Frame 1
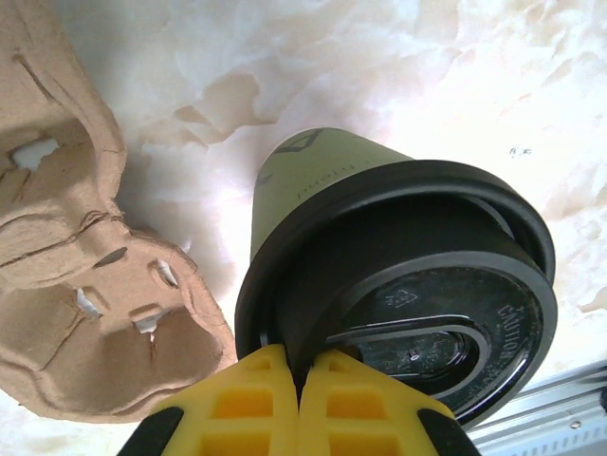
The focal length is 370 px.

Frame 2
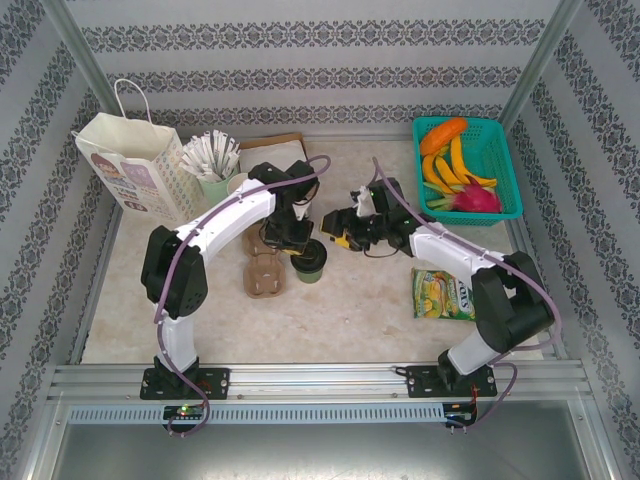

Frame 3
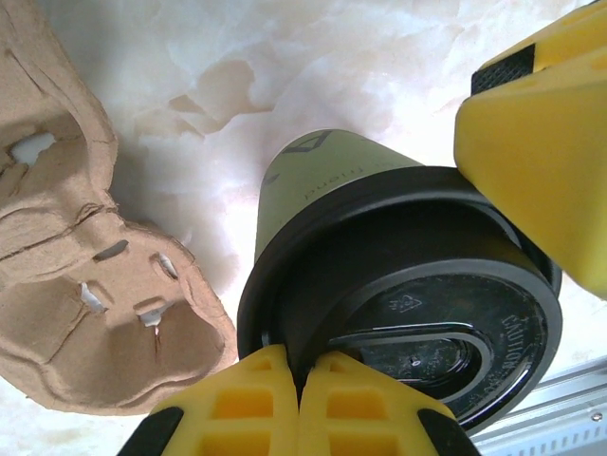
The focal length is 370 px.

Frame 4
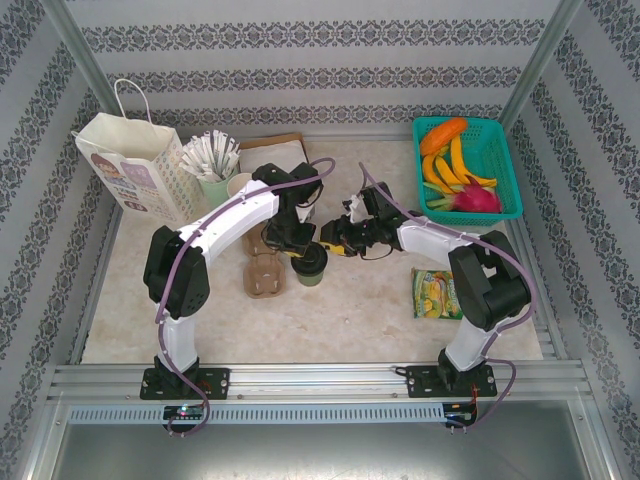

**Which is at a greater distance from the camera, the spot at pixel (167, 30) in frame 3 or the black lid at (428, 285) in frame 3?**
the spot at pixel (167, 30) in frame 3

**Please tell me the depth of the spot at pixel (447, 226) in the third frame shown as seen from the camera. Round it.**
3 inches

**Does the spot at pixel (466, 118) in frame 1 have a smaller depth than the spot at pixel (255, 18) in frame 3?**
no

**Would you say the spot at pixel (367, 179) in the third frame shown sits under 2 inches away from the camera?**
no

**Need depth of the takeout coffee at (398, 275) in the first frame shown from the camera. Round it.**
3 inches

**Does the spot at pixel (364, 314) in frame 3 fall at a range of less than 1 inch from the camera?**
no

